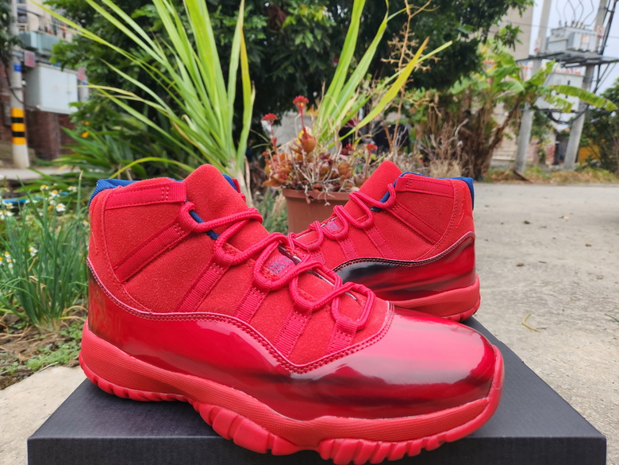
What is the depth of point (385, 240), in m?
0.405
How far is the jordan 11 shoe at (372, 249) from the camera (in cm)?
46.0
